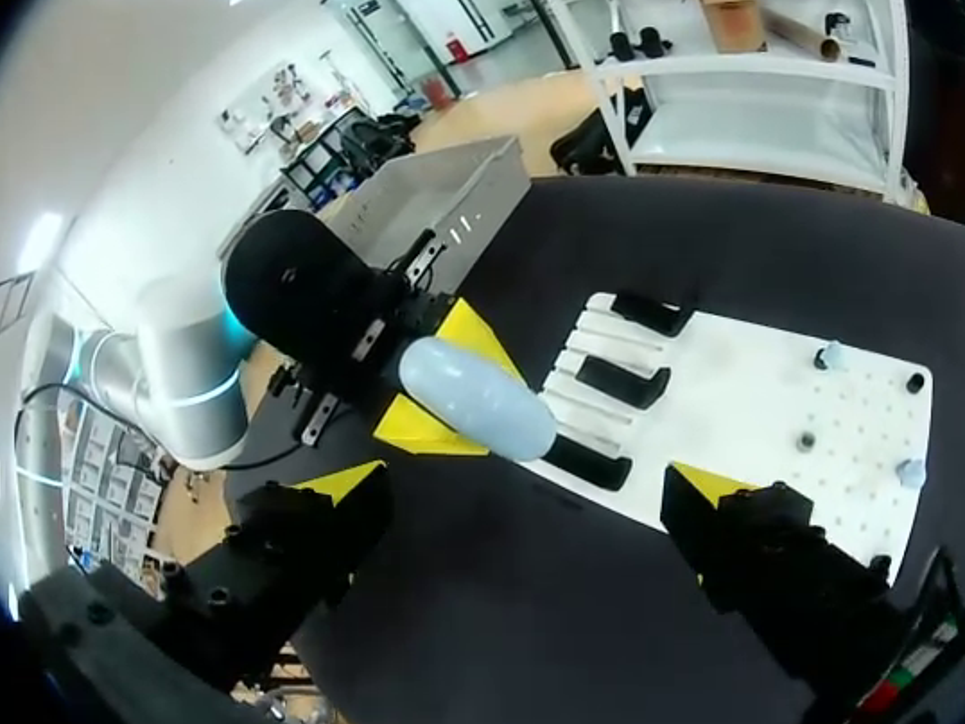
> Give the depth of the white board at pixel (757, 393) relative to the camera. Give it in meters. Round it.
roughly 0.22 meters
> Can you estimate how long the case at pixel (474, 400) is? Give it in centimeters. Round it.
roughly 6 centimeters
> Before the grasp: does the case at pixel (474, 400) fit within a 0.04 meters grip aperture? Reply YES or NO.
YES
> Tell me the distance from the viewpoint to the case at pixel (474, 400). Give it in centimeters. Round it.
roughly 11 centimeters
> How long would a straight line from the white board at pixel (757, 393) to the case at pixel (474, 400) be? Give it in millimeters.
roughly 202 millimeters
